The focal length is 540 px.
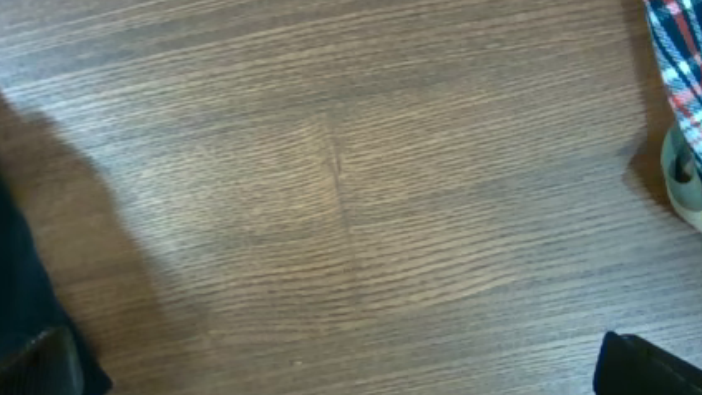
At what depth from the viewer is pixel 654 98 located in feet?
0.824

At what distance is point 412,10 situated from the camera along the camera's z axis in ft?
0.818

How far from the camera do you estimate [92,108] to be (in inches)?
9.97

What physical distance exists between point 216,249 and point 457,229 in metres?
0.114

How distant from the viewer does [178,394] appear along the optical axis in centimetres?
26.2

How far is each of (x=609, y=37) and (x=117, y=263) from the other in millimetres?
257

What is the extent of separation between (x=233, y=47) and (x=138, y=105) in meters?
0.053

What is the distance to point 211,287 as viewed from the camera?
0.847 ft

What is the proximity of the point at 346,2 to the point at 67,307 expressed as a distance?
7.75 inches

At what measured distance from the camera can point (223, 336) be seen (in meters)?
0.260

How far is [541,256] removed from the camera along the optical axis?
256 millimetres

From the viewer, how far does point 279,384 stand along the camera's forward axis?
0.857 feet

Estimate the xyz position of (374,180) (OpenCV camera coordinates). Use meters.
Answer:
(0.011, -0.009, 0.255)

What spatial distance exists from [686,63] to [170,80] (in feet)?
0.774

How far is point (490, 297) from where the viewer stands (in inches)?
10.15

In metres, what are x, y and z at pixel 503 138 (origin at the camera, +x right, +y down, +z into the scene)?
(0.072, -0.028, 0.253)

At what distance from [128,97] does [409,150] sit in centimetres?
13.6

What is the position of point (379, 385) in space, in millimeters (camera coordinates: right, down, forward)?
(13, 89, 261)
